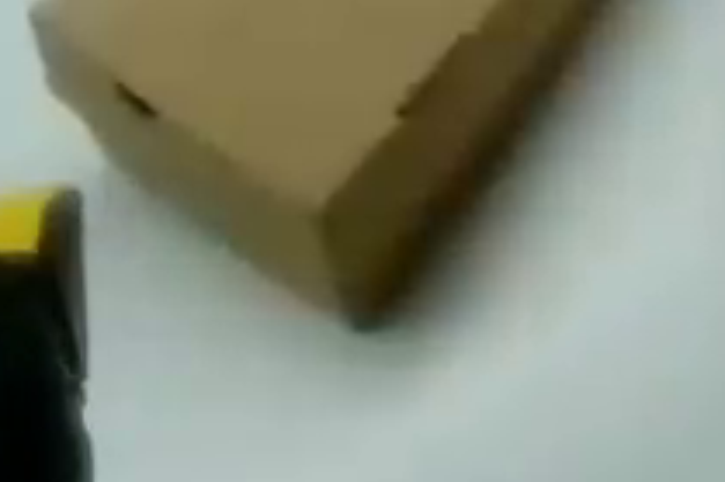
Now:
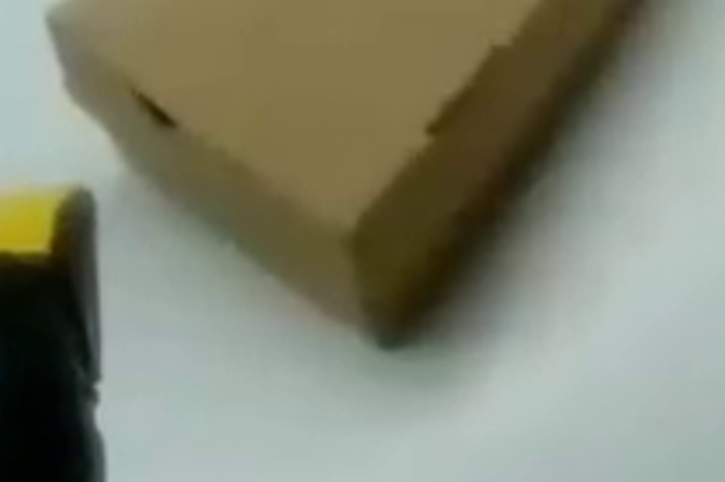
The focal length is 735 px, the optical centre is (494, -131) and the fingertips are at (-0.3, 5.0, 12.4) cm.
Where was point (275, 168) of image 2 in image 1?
[253, 156]
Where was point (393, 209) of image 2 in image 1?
[363, 189]
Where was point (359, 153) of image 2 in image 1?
[331, 134]
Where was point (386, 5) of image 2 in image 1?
out of view
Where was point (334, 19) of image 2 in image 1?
[306, 9]
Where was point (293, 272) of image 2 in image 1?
[270, 261]
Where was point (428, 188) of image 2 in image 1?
[398, 171]
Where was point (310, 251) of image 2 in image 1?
[283, 234]
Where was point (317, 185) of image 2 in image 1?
[291, 167]
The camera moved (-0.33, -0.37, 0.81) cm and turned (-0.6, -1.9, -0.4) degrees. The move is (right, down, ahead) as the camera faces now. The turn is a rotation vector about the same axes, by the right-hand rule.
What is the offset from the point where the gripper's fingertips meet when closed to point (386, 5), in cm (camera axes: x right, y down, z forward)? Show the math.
In image 1: out of view, so can't triangulate
Depth ≈ 24.7 cm
Right of the camera = (x − centre x) × depth / focal length = (386 − 494) × 24.7 / 735 = -3.6 cm
Down from the camera = (y − centre y) × depth / focal length = (5 − (-131)) × 24.7 / 735 = 4.6 cm
Offset = (right, down, depth) − fingertips = (-3.6, 4.6, 24.7) − (-0.3, 5.0, 12.4) = (-3.3, -0.4, 12.3) cm
Between the fingers? no
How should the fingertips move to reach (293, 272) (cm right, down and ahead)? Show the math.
In image 1: (270, 261)
Lens distortion: significant, but it mostly cancels in the depth
Without the rotation = (270, 261) rotated by (0.6, 1.9, 0.4) degrees = (295, 246)
Shift in y = 246 − 272 = -26 px
Pixels from centre = 246 − (-131) = 377 px
Depth = (focal length × move down − pixels from centre × move ahead) / shift = (735 × (-0.37) − 377 × 0.81) / (-26) = (-271.95 − 305.37) / (-26) = -577.32 / (-26) = 22.2 cm
Right of the camera ≈ -7.0 cm
Down from the camera ≈ 14.1 cm
Offset = (right, down, depth) − fingertips = (-7.0, 14.1, 22.2) − (-0.3, 5.0, 12.4) = (-6.7, 9.1, 9.8) cm
Between the fingers? no
